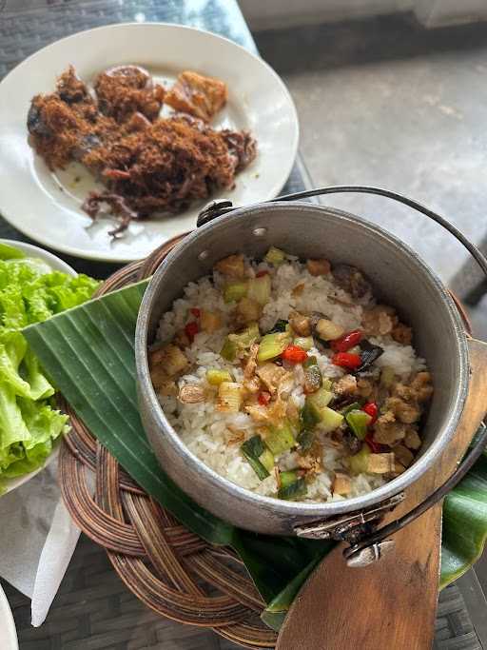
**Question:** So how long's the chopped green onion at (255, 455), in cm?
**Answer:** 2.2 centimetres

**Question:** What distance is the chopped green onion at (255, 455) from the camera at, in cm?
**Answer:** 46.4 centimetres

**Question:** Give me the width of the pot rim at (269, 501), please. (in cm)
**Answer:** 14.9 centimetres

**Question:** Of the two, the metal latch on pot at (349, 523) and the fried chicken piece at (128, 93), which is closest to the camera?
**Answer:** the metal latch on pot

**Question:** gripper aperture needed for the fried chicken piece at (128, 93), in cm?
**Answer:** 5.2 centimetres

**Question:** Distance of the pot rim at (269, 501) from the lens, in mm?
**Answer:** 395 millimetres

